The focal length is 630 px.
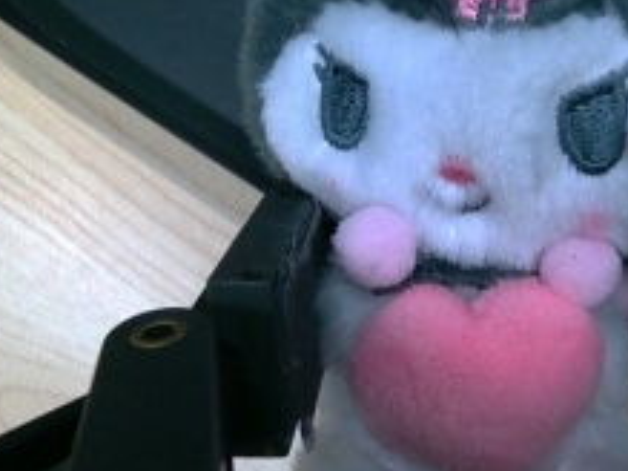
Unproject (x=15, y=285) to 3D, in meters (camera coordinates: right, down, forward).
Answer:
(-0.085, 0.014, 0.200)

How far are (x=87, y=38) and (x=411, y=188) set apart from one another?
0.156m

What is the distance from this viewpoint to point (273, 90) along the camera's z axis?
0.256ft

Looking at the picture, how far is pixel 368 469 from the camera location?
0.079 m

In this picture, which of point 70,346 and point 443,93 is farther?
point 70,346

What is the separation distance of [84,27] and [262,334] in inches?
6.21

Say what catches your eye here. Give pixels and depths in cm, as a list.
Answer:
- small plush toy [494, 145]: 6.8 cm

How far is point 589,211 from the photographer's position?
0.068m

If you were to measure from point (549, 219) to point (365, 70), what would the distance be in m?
0.028

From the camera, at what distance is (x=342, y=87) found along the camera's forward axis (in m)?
0.074

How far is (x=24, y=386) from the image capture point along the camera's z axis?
19.9cm

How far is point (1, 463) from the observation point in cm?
7.0

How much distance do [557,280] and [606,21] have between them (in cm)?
3.0

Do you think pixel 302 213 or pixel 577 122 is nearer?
pixel 577 122

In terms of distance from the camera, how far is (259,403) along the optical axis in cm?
7.8

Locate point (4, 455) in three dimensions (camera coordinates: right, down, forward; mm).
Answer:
(-30, 22, 70)

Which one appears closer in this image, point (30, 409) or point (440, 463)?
point (440, 463)

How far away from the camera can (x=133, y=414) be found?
0.200ft
